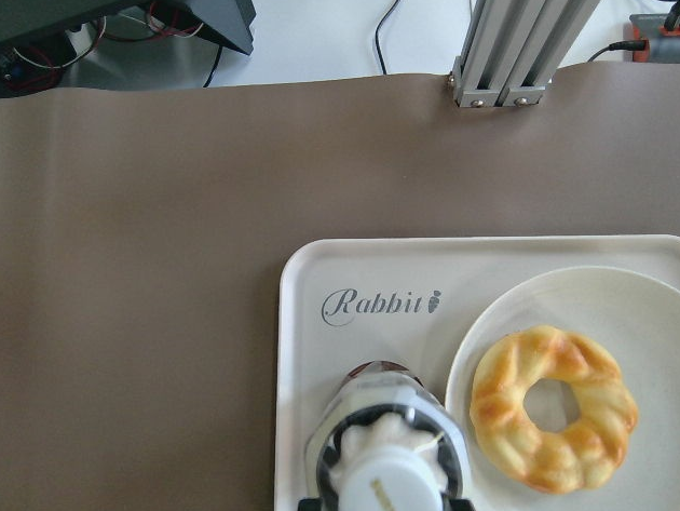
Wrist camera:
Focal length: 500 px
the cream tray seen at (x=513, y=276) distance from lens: 14 inches
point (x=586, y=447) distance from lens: 12 inches
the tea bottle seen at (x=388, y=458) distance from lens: 7 inches
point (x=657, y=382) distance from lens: 13 inches
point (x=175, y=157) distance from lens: 16 inches
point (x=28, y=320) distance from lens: 15 inches
